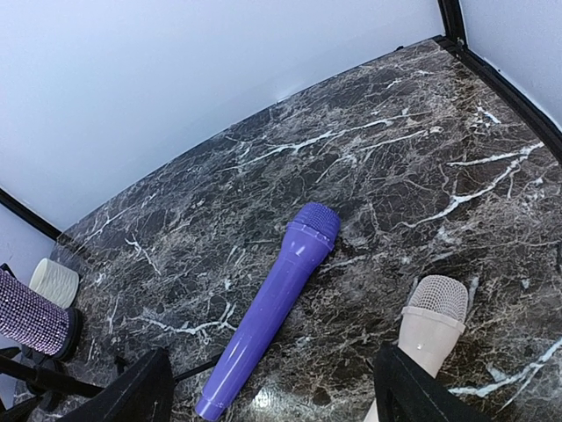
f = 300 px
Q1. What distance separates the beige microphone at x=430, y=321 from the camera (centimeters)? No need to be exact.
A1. About 17 centimeters.

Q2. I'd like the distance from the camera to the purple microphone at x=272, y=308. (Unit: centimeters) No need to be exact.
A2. About 26 centimeters.

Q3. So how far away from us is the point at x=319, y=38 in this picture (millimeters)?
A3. About 454 millimeters.

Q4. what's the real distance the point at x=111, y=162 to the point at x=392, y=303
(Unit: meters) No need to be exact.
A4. About 0.66 meters.

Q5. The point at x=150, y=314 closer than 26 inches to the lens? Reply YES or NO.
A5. YES.

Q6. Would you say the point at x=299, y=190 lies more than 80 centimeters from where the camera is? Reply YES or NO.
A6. NO.

